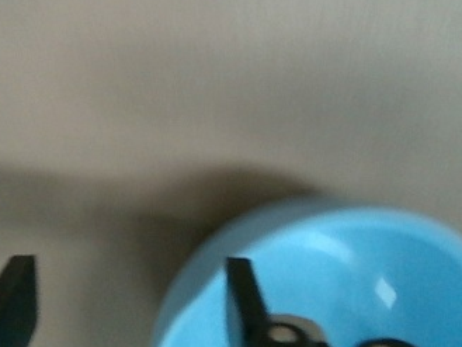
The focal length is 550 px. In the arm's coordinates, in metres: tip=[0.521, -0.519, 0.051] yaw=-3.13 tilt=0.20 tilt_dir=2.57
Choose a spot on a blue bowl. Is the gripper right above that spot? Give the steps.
Blue bowl: pixel (368, 305)
Spot straight below the gripper: (114, 234)
Offset right in the image ~ 0.102 m
Offset up in the image ~ -0.035 m
Image right, in the arm's axes = (cos(yaw), sin(yaw)) = (cos(-3.13), sin(-3.13)) = (-1.000, -0.012)
Image up, in the arm's axes = (-sin(yaw), cos(yaw)) = (0.012, -1.000)
Move = offset right * image right + offset up * image up = 0.102 * (-1.000, -0.012) + (-0.035) * (0.012, -1.000) = (-0.102, 0.034) m
Goal = tip + move = (0.521, -0.519) + (-0.102, 0.034) = (0.419, -0.485) m
Length of the move = sqrt((-0.102)**2 + 0.034**2) = 0.108 m
Lined up (within 0.02 m)? 0.108 >= 0.02, so no
